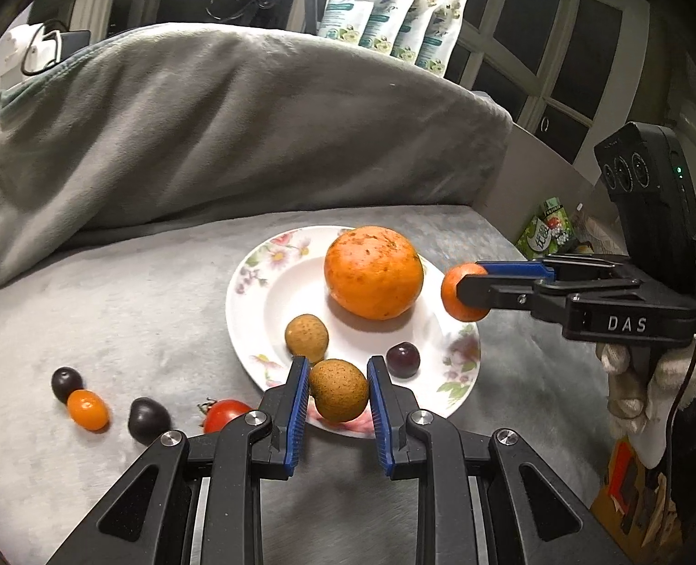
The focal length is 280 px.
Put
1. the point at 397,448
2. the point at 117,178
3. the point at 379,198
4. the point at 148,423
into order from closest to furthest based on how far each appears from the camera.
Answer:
1. the point at 397,448
2. the point at 148,423
3. the point at 117,178
4. the point at 379,198

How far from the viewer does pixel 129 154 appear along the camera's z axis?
0.160 metres

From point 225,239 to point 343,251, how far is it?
0.409ft

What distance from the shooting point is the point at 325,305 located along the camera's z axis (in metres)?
0.214

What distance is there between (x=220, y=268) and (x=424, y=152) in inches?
11.30

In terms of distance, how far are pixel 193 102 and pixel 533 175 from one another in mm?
653

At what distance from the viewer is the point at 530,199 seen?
58.3 centimetres

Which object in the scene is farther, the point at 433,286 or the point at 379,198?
the point at 379,198

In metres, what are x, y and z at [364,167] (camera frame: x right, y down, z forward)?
(0.020, -0.137, 0.315)

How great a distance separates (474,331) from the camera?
196 mm

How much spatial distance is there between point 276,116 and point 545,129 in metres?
2.038

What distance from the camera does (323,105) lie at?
23.1 centimetres

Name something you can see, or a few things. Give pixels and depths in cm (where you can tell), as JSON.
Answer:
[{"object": "brown longan", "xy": [306, 331], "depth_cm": 16.5}, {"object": "floral white plate", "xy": [262, 308], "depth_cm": 17.9}, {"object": "dark grape", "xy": [402, 360], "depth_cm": 17.5}, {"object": "small mandarin", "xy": [450, 292], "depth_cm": 16.0}, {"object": "small orange tomato", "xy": [87, 408]}, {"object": "red tomato", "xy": [225, 413], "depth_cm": 11.8}]

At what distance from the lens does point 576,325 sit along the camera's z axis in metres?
0.088

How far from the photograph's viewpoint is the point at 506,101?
4.117 ft

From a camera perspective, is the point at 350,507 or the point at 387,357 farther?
the point at 387,357

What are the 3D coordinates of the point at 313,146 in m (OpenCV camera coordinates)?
(-0.034, -0.136, 0.257)

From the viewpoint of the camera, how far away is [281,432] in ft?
0.237
